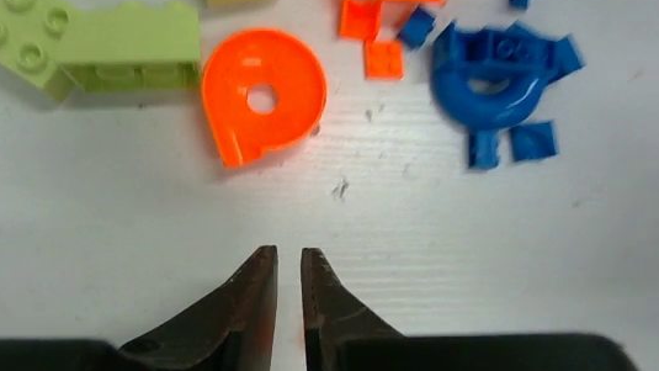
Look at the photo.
bigger irl out of the small orange square at (381, 56) and the orange disc at (255, 57): the orange disc
If the robot picked up the orange disc at (255, 57), it would carry it to the small orange square at (381, 56) by moving it to the right in the frame.
